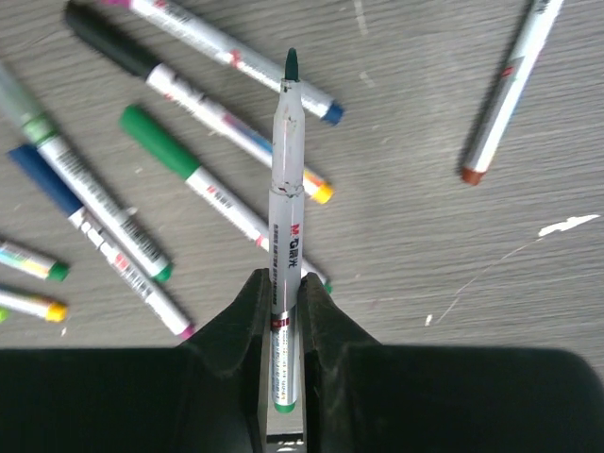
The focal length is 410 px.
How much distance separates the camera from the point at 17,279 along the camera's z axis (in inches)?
9.63

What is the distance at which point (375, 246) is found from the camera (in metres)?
0.225

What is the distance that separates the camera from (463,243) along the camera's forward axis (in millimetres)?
222

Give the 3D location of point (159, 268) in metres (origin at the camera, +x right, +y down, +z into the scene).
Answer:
(-0.079, 0.023, 0.225)

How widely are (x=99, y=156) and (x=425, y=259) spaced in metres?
0.182

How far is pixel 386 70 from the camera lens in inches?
7.24

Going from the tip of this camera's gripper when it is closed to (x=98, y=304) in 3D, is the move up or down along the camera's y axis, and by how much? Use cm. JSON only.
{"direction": "down", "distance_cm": 2.9}

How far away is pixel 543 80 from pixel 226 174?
15.3 cm

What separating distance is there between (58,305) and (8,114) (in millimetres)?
116

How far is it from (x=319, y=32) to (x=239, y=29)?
35mm

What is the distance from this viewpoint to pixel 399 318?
0.247 m

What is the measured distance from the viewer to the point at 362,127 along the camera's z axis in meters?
0.196

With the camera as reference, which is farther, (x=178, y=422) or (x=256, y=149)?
(x=256, y=149)

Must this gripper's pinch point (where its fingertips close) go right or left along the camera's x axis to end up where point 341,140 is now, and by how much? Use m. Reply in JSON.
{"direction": "right", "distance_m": 0.025}

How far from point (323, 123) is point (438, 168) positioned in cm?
6.2

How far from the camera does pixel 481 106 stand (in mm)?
190

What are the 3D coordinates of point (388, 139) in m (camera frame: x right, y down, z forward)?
(0.042, -0.042, 0.198)

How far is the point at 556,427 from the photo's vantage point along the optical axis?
1.20 inches

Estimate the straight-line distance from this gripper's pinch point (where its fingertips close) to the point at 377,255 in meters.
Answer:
0.093

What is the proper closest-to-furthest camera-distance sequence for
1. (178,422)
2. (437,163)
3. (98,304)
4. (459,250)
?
(178,422), (437,163), (459,250), (98,304)

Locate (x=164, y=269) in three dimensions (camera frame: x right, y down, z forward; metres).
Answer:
(-0.077, 0.024, 0.227)

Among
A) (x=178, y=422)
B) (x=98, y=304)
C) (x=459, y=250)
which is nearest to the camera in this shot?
(x=178, y=422)

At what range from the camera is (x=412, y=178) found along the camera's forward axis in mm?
207

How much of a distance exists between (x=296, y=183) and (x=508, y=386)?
3.62 inches

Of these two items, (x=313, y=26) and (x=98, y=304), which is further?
(x=98, y=304)

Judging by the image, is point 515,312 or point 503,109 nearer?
point 503,109

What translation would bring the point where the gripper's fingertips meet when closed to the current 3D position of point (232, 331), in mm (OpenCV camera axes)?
(-9, 3, -61)
